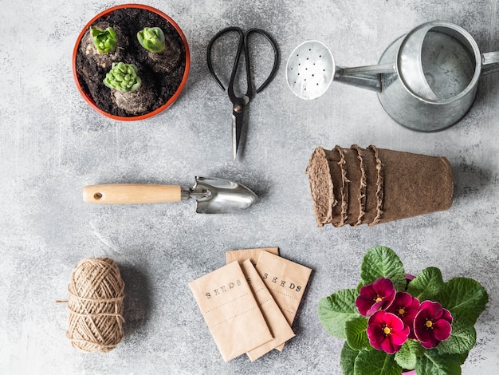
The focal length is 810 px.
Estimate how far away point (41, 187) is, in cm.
102.1
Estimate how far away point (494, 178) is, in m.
1.002
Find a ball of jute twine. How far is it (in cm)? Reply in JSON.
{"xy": [96, 305], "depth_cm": 95.4}
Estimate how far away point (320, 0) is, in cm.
101.0
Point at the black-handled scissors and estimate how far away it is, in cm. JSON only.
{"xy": [249, 91], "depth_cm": 100.2}
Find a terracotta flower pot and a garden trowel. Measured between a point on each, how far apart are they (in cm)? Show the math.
Terracotta flower pot: pixel (164, 96), depth ≈ 96.9 cm
Garden trowel: pixel (201, 192), depth ≈ 98.8 cm
Gap in the image plane ≈ 12.2 cm
Depth gap = 98.8 − 96.9 = 1.9 cm
Distance = √(gap in the image plane² + depth gap²) = √(12.2² + 1.9²) = 12.3 cm
